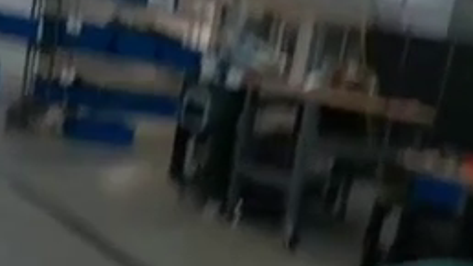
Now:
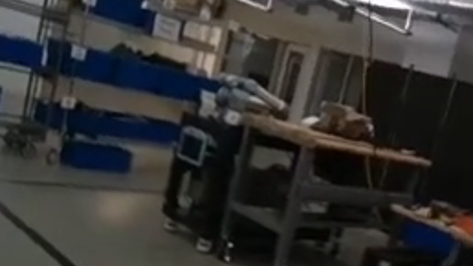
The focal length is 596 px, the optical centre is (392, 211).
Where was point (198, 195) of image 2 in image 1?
[204, 159]
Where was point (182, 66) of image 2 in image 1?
[177, 42]
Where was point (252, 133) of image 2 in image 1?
[254, 96]
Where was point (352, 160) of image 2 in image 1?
[356, 119]
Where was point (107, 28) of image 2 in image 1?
[100, 2]
